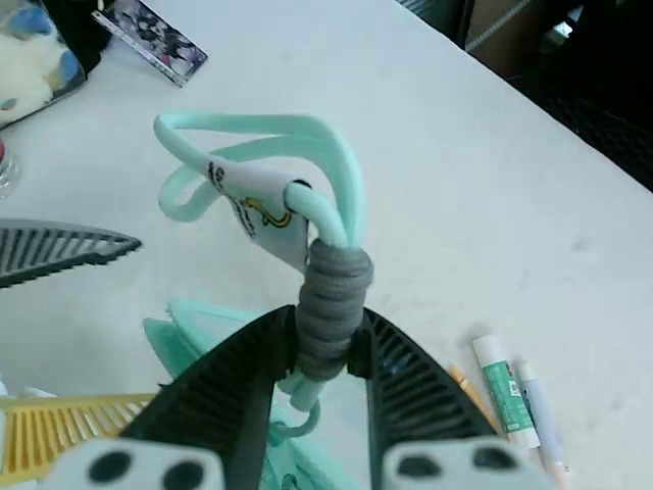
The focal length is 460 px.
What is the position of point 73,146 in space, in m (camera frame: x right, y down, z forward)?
(-0.232, -0.088, 0.410)

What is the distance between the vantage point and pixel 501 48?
130.1cm

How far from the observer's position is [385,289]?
0.384 meters

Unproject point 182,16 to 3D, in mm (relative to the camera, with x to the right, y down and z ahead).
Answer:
(-160, -239, 483)

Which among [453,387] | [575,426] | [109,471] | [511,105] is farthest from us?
[511,105]

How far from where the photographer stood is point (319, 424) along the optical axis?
0.334 meters

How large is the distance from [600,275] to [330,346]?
14.82 inches

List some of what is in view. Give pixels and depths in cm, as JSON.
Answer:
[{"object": "glue stick", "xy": [504, 387], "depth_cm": 34.9}, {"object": "desk", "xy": [459, 154], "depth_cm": 44.9}]

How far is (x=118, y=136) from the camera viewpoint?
419 millimetres

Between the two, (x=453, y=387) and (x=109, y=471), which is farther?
(x=453, y=387)

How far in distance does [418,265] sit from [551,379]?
0.449ft

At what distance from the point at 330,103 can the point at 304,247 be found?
0.364 m

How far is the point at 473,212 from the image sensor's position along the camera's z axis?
1.390 feet

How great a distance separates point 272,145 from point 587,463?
351 millimetres

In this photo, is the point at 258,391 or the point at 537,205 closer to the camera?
the point at 258,391

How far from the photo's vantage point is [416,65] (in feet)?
1.603

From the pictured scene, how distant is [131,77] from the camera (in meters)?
0.448

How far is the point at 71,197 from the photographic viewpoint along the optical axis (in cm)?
38.9
